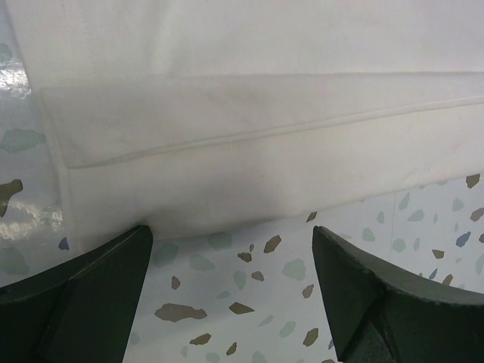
<question>In this image, is the white cloth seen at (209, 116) less than 150 mm from the tips of the fingers?
A: Yes
B: No</question>
<answer>A</answer>
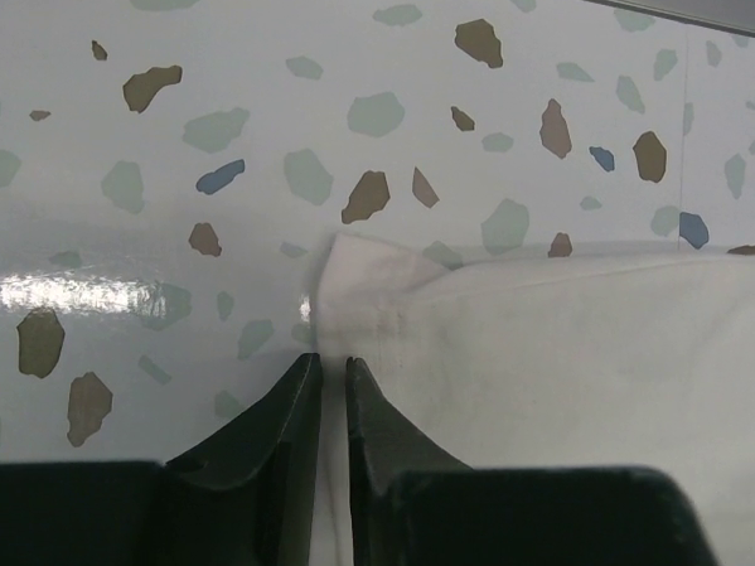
<question>In this image, is the white cloth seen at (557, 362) less than 61 mm from the tips of the fingers?
A: No
B: Yes</question>
<answer>A</answer>
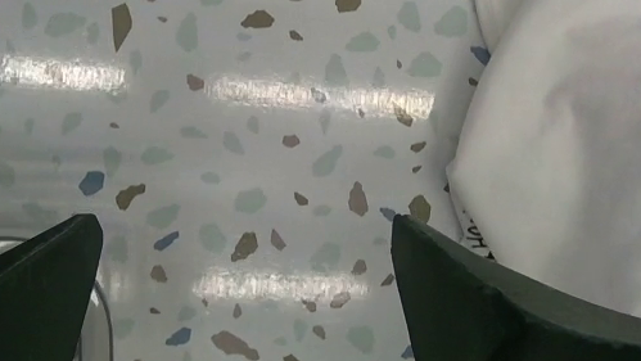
<question>In this image, is the white cloth seen at (561, 174) less than 350 mm from the tips of the fingers?
A: Yes
B: No</question>
<answer>A</answer>
